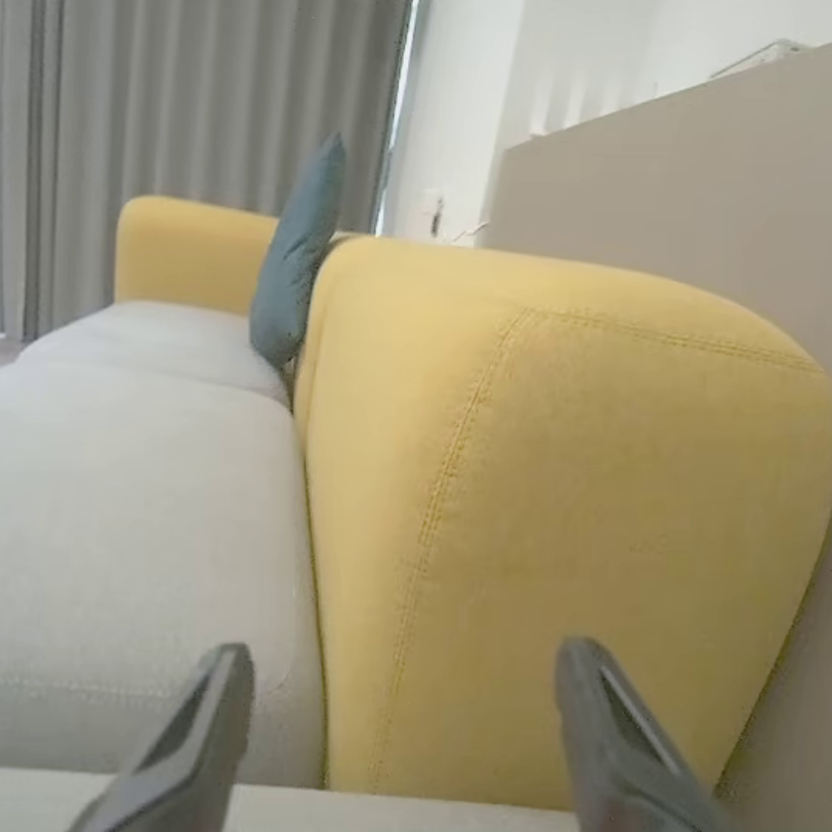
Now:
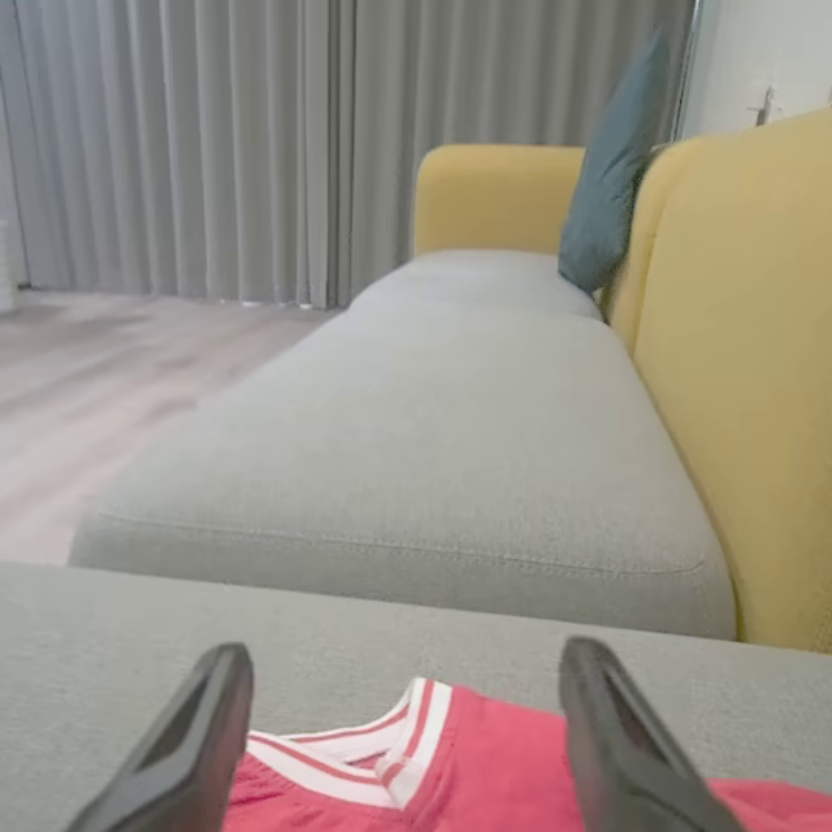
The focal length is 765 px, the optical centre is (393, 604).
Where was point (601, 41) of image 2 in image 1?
[310, 120]
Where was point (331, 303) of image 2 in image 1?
[25, 336]
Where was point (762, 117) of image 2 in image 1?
[435, 223]
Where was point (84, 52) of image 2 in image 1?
out of view
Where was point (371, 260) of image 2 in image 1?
[75, 295]
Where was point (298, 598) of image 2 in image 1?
out of view
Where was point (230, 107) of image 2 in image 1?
out of view
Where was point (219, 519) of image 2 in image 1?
out of view
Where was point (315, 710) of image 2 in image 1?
out of view
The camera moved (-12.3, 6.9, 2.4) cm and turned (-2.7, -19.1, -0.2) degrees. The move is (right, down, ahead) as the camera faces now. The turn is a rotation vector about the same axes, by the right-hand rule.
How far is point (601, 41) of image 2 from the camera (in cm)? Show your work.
In image 1: (310, 120)
Lens distortion: too large to triangulate
Depth ≈ 298.8 cm
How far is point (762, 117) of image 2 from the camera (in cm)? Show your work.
In image 1: (435, 223)
Lens distortion: too large to triangulate
Depth ≈ 186.1 cm
